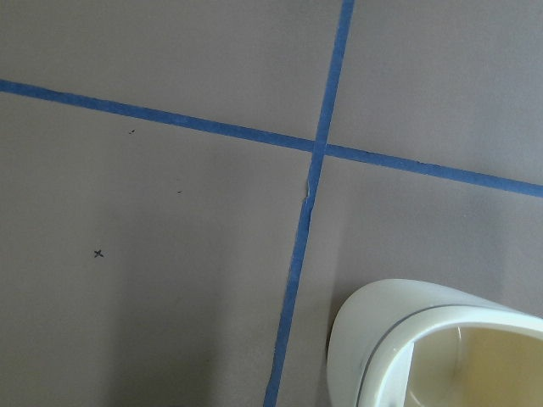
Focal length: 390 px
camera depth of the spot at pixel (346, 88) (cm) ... 34
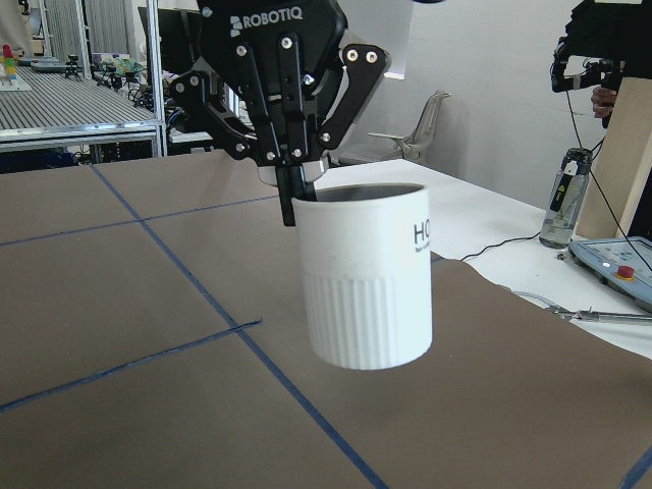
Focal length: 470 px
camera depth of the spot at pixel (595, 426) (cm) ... 49
